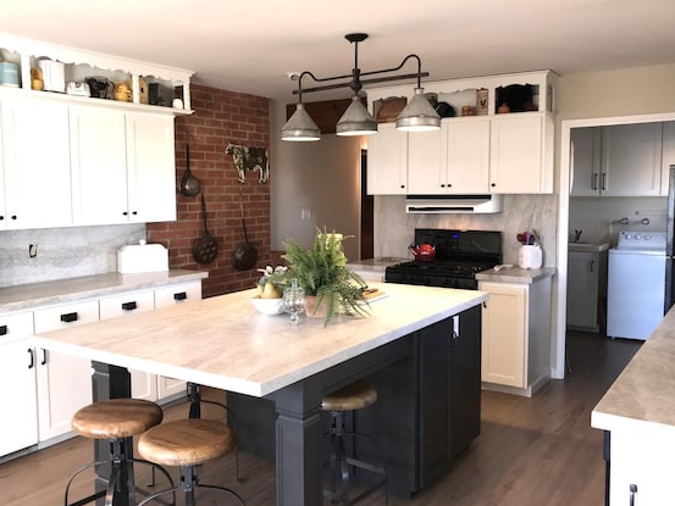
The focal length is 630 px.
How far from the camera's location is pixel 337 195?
6759 millimetres

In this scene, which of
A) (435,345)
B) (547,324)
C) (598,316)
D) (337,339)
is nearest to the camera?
(337,339)

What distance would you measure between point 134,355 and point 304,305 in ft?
2.70

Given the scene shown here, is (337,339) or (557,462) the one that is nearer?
(337,339)

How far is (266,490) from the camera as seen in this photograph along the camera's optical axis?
3.15 meters

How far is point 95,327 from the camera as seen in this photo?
8.73ft

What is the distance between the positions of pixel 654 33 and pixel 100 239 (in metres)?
3.77

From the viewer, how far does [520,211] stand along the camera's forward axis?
16.8ft

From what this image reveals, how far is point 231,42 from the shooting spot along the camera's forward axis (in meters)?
3.61

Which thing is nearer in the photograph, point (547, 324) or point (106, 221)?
point (106, 221)

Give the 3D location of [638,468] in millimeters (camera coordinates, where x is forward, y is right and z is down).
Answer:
(1648, 770, 552)

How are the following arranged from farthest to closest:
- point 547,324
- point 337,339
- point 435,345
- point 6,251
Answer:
point 547,324 → point 6,251 → point 435,345 → point 337,339

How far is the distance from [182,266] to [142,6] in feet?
8.22

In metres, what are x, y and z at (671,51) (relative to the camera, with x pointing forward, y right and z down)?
(4.07, 2.12, -1.28)

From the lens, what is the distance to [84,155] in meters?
3.97

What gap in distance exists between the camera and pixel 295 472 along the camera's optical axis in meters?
2.08

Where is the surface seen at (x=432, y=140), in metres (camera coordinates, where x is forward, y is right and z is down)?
(5.10, 0.76, -0.90)

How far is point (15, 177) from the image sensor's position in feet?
11.8

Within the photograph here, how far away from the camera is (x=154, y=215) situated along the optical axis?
4.46 metres

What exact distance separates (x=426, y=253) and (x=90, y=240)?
260 centimetres

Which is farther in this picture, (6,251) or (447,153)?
(447,153)

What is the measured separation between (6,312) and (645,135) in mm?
5667

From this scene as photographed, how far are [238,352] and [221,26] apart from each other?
1865mm
